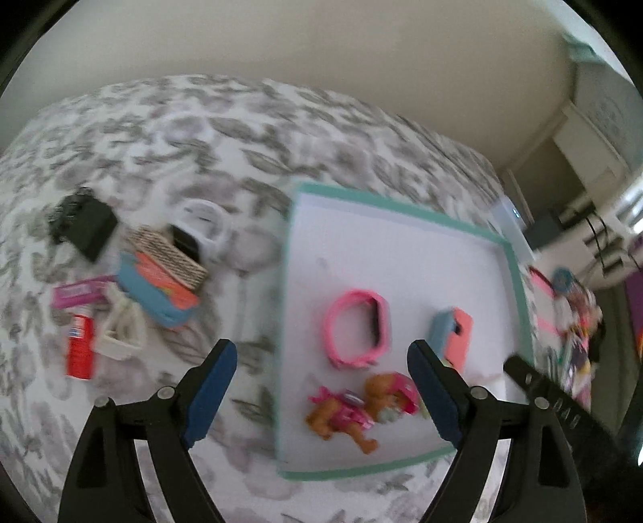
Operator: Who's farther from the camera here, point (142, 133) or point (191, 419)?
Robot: point (142, 133)
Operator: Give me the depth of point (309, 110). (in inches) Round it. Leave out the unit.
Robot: 12
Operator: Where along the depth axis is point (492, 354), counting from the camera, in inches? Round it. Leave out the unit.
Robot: 9
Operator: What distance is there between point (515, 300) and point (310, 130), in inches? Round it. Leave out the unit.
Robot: 14
